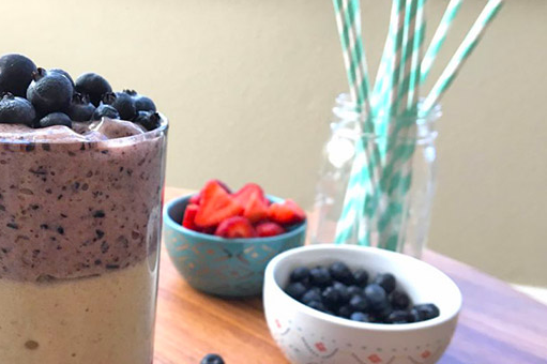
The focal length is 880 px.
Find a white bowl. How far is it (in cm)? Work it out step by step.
Pixel: (360, 339)
Opposite edges: (266, 312), (454, 331)
Size in pixels = √((454 - 266)² + (331 - 312)²) = 189 px
Physical size ≈ 12.0 cm
Depth = focal length × physical size / size in pixels = 880 × 12.0 / 189 = 55.9 cm
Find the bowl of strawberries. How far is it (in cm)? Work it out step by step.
Pixel: (230, 237)
Opposite edges: (166, 247), (305, 224)
Size in pixels = √((305 - 166)² + (247 - 224)²) = 141 px
Physical size ≈ 10.8 cm
Depth = focal length × physical size / size in pixels = 880 × 10.8 / 141 = 67.4 cm
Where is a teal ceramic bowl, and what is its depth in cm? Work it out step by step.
Pixel: (223, 255)
Opposite edges: (165, 244), (302, 244)
Size in pixels = 302 - 165 = 137 px
Physical size ≈ 10.4 cm
Depth = focal length × physical size / size in pixels = 880 × 10.4 / 137 = 66.8 cm
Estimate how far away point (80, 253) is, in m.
0.425
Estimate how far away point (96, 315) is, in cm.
43.8
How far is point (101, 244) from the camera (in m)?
0.427
